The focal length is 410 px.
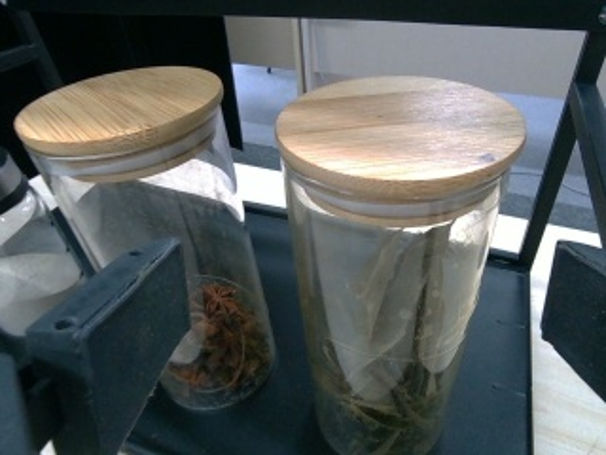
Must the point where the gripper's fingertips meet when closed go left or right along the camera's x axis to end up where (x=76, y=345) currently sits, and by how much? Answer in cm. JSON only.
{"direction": "left", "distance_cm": 4.7}

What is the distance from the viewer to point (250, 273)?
19.3 centimetres

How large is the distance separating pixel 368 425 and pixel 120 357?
0.412 ft

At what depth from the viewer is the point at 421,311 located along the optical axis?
12.3 cm

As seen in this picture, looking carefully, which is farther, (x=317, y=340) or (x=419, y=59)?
(x=419, y=59)

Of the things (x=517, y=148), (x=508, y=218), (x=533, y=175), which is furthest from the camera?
(x=533, y=175)

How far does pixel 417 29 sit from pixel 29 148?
142.1cm

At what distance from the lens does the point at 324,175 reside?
95 millimetres

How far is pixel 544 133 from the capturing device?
6.053 ft

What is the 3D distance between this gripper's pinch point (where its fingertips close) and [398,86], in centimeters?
5.8

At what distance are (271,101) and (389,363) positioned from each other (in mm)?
2297

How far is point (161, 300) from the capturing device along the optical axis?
8.5cm

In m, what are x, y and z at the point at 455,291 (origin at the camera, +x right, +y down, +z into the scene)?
(0.046, 0.019, 0.122)

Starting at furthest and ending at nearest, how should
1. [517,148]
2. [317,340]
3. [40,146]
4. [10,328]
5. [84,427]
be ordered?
[10,328] > [317,340] > [40,146] > [517,148] > [84,427]

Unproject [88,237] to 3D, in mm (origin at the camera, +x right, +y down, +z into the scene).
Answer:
(-77, 4, 152)

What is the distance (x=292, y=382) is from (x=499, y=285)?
0.150 meters

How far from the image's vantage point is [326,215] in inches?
4.14

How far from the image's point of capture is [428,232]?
0.102 meters

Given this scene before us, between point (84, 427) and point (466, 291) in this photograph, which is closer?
point (84, 427)

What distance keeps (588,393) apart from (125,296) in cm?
24.9

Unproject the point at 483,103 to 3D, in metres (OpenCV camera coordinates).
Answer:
(0.052, -0.035, 0.114)

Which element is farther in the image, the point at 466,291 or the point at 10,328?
the point at 10,328

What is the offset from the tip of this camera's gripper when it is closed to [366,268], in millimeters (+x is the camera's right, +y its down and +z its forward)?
(2, 5, 0)

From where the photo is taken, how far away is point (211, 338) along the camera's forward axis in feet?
0.615

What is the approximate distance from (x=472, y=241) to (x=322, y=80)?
64.37 inches

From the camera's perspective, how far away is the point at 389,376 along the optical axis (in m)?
0.144

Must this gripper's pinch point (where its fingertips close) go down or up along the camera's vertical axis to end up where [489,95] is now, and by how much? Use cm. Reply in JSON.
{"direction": "up", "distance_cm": 4.5}
